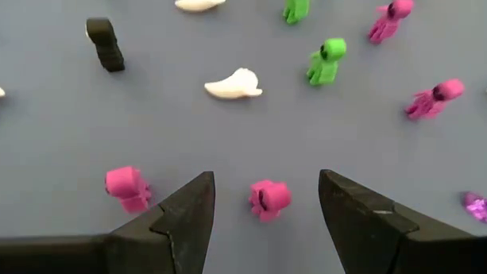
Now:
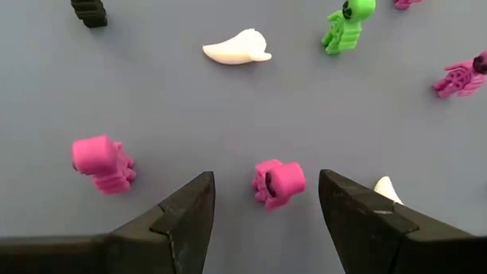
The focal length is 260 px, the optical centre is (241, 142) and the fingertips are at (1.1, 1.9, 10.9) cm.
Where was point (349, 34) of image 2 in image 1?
[327, 71]
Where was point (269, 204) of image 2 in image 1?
[263, 217]
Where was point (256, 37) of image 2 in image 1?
[249, 76]
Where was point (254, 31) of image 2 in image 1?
[247, 70]
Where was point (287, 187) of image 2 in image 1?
[277, 202]
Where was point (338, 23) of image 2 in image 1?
[317, 62]
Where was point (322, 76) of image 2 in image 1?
[307, 105]
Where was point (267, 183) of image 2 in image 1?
[260, 199]
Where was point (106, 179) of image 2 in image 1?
[130, 200]
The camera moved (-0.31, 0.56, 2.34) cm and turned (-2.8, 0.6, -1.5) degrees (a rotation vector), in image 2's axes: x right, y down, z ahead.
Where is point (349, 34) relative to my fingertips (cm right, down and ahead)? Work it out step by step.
Match in image 1: (327, 71)
Lens distortion: small
With the camera's turn undone = (327, 71) rotated by (2.8, -0.6, 1.5) degrees = (327, 60)
Parallax in y = 60 - 34 = 26 px
Pixels from centre = 60 - 142 = -82 px
Depth = (focal length × move down - pixels from centre × move ahead) / parallax = (260 × 0.56 - (-82) × 2.34) / 26 = (145.6 - (-191.88)) / 26 = 337.48 / 26 = 13.0 cm
Right of the camera = (x - centre x) × depth / focal length = (349 - 241) × 13.0 / 260 = 5.4 cm
Down from the camera = (y - centre y) × depth / focal length = (34 - 142) × 13.0 / 260 = -5.4 cm
From the fingertips = (right, down, depth) - fingertips = (5.4, -5.4, 13.0) - (1.1, 1.9, 10.9) = (4.3, -7.3, 2.1) cm
If I closed now, would that point be between the fingertips? no
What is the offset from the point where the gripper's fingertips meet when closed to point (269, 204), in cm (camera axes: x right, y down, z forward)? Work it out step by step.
Match in image 1: (263, 217)
Lens distortion: small
With the camera's turn undone = (263, 217) rotated by (2.8, -0.6, 1.5) degrees = (258, 204)
Parallax in x = 258 - 269 = -11 px
Pixels from centre = 258 - 241 = 17 px
Depth = (focal length × move right - pixels from centre × move ahead) / parallax = (260 × (-0.31) - 17 × 2.34) / (-11) = (-80.6 - 39.78) / (-11) = -120.38 / (-11) = 10.9 cm
Right of the camera = (x - centre x) × depth / focal length = (269 - 241) × 10.9 / 260 = 1.2 cm
Down from the camera = (y - centre y) × depth / focal length = (204 - 142) × 10.9 / 260 = 2.6 cm
From the fingertips = (right, down, depth) - fingertips = (1.2, 2.6, 10.9) - (1.1, 1.9, 10.9) = (0.1, 0.7, 0.0) cm
If I closed now, would that point be between the fingertips? yes
